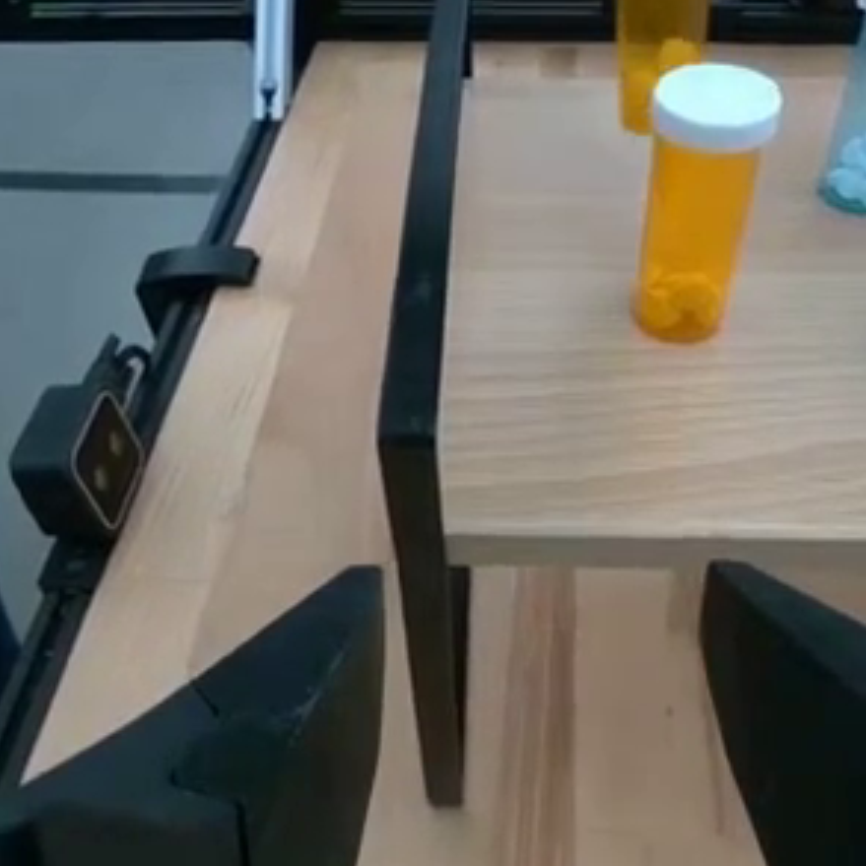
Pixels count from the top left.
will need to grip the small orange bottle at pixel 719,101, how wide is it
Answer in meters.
0.022 meters

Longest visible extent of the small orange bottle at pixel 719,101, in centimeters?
6.3 centimeters

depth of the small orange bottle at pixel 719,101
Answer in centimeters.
19.8 centimeters

